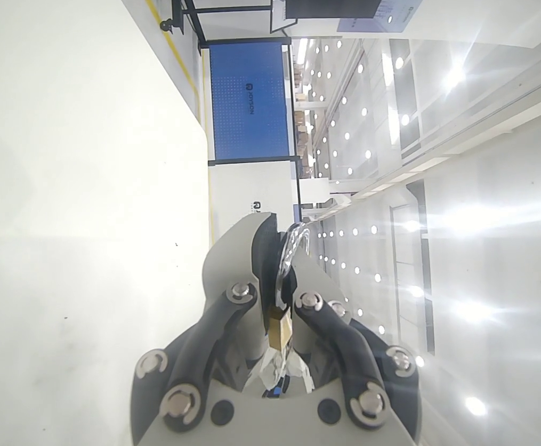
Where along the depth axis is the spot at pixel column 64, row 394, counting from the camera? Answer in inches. 7.2
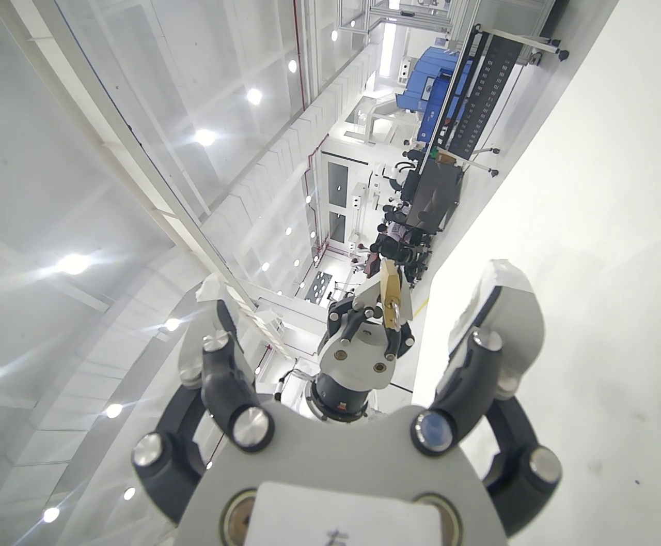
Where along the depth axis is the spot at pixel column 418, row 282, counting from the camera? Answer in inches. 188.8
